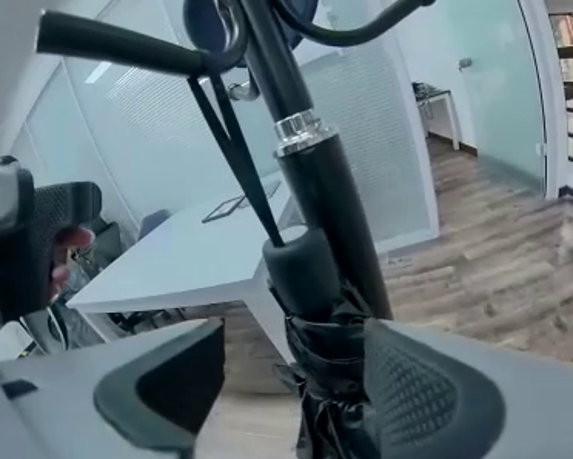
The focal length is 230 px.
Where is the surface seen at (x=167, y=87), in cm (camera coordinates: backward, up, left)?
(-124.3, 90.0, 78.1)

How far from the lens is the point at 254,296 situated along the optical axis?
1.585ft

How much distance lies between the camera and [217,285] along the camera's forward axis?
488 mm

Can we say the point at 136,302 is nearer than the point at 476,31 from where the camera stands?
Yes

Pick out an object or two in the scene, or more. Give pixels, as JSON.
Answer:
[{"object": "small folded black umbrella", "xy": [327, 390]}]

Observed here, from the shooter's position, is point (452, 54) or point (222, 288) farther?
point (452, 54)

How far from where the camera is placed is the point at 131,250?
1121 millimetres

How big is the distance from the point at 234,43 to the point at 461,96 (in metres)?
2.74

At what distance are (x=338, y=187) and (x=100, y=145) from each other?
7.149ft

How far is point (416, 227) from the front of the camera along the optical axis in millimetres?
1408

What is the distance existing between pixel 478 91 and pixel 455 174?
815mm

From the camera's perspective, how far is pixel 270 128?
128.2 centimetres

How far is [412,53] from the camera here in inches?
87.90

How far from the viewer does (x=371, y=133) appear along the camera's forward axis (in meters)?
1.19

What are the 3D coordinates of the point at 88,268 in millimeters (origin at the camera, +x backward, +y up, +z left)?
(-1383, -307, 1410)

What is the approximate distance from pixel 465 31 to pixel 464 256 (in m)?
1.83

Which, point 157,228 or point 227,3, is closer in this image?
point 227,3

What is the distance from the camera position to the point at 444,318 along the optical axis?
929mm
